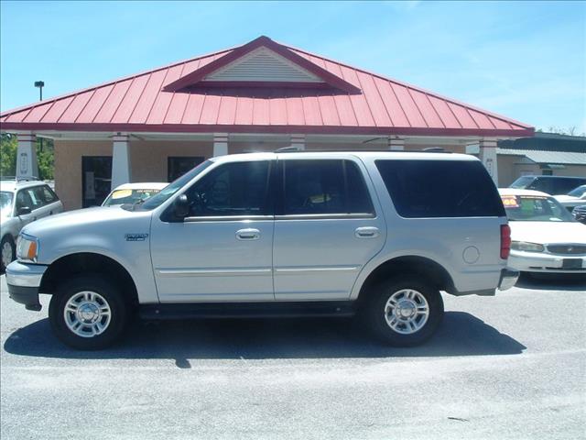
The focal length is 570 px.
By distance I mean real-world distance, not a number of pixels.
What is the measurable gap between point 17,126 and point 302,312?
12201 millimetres

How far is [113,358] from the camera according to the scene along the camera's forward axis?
5.61 m

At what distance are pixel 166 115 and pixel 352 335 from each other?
10.6m

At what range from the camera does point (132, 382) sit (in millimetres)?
4969

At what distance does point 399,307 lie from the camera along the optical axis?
19.6 ft

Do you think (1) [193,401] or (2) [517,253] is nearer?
(1) [193,401]

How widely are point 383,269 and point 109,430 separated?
3102mm

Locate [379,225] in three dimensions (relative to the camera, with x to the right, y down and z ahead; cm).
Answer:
(89, 6, 584)

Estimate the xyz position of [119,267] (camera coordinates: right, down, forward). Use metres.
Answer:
(-1.77, 0.48, 5.80)

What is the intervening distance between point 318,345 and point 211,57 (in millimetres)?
15279

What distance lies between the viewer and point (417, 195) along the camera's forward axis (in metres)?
6.05

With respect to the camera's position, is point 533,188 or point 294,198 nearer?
point 294,198

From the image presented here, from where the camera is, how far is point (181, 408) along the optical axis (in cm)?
444

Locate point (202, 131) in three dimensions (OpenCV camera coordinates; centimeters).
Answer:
(-238, -233, 1502)

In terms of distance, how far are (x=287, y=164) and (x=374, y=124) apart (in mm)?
9762

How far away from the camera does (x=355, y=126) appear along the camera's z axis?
15078mm

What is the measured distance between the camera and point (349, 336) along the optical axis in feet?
21.0

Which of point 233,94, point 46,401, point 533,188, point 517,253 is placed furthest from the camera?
point 533,188

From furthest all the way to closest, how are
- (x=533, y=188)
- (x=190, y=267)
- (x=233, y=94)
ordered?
(x=533, y=188) > (x=233, y=94) > (x=190, y=267)

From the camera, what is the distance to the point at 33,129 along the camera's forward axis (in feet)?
49.6

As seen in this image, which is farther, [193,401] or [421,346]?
[421,346]

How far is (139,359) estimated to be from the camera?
18.3 feet

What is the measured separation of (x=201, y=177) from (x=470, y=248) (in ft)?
9.49
